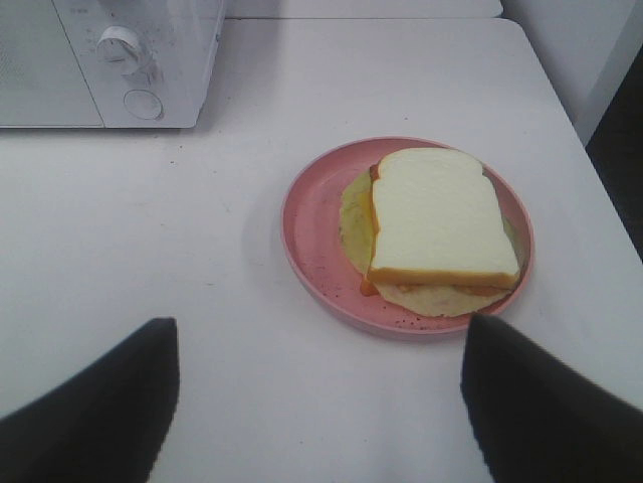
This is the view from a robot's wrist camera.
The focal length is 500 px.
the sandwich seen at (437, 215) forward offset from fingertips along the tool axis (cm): 26.5
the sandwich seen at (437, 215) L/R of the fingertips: right
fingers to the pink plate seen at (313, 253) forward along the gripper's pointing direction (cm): 29.0
